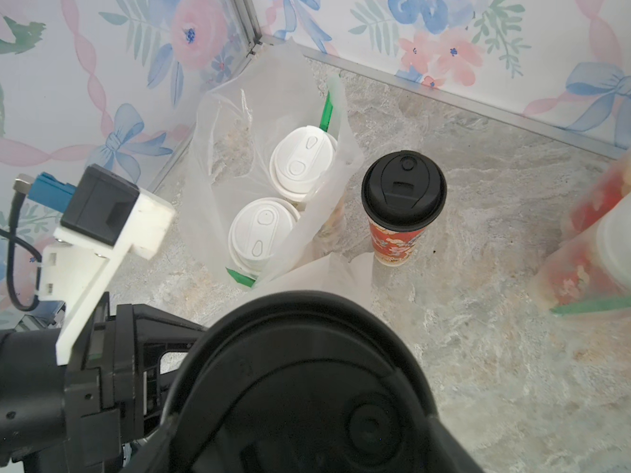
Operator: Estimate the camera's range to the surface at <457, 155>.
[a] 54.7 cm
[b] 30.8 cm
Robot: [a] 54.7 cm
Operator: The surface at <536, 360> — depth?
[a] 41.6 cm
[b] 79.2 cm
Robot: [a] 41.6 cm
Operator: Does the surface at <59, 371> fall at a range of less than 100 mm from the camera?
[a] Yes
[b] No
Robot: [b] No
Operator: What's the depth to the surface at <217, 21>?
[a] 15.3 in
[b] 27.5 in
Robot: [b] 27.5 in
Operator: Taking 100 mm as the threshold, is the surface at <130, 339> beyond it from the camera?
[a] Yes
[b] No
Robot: [a] Yes
